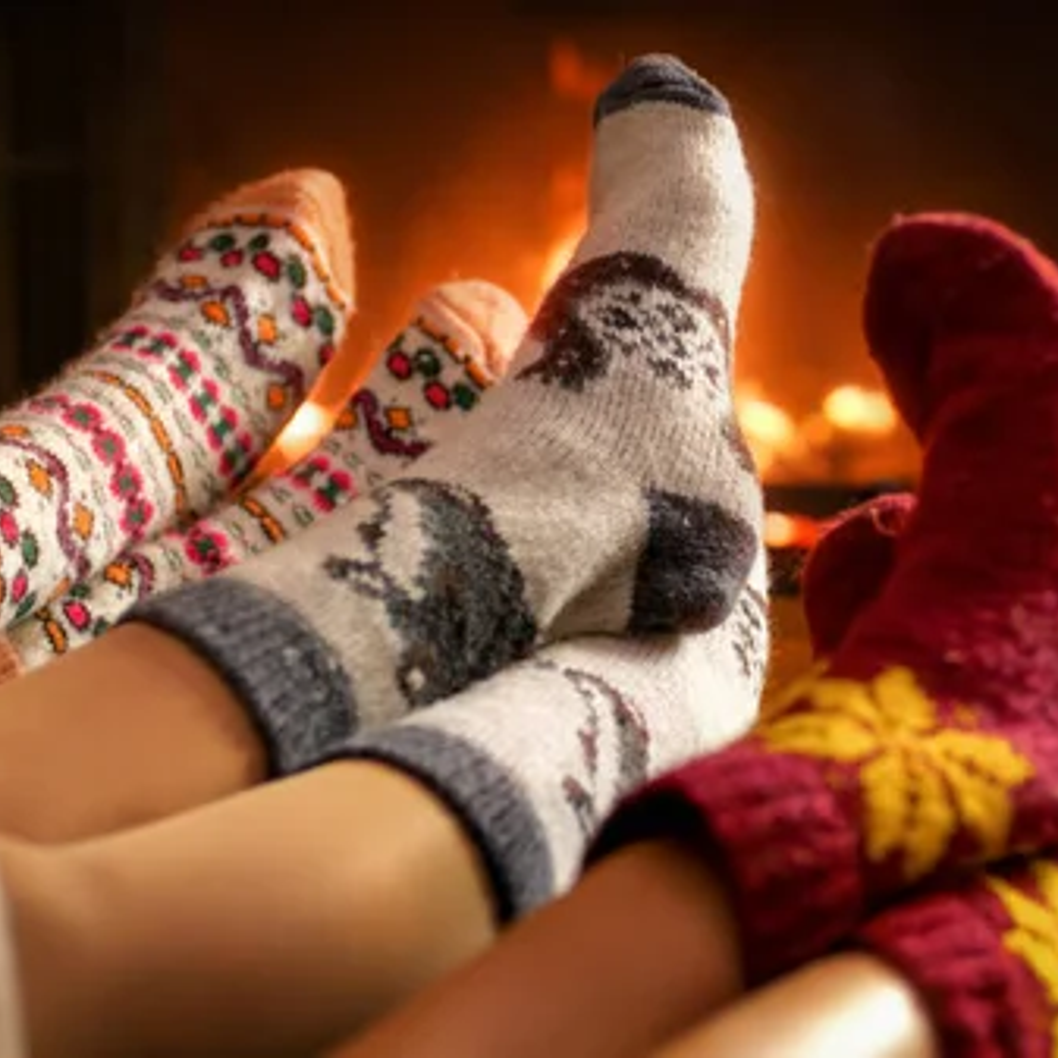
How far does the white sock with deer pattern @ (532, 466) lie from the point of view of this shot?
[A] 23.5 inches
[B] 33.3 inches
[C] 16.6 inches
B
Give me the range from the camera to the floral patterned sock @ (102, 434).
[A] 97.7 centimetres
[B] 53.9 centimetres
A
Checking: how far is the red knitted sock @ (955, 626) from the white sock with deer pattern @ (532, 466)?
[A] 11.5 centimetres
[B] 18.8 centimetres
B
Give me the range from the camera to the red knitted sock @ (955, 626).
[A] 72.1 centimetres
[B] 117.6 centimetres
A
